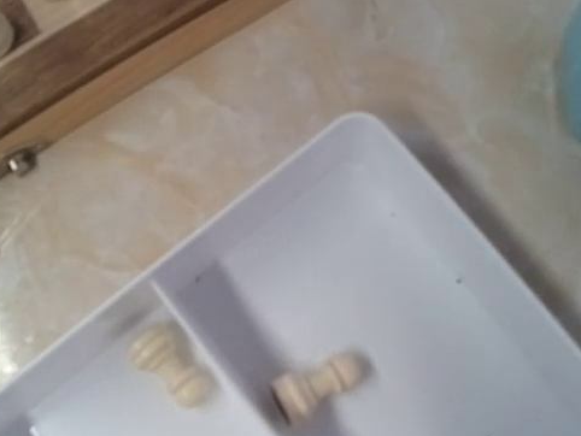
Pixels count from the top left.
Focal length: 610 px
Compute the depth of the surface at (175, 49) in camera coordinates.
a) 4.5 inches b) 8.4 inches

b

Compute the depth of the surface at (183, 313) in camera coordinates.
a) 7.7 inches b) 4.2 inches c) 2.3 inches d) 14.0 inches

a

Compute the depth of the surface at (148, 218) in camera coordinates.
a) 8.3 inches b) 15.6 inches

a

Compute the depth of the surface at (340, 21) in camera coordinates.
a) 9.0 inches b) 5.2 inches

a

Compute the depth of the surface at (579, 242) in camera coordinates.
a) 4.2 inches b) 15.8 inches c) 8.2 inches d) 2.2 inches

c

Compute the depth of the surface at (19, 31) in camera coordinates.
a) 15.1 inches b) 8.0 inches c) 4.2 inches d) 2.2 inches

b

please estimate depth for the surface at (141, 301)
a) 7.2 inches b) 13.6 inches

a

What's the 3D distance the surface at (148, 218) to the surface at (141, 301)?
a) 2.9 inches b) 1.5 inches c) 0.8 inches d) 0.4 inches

b

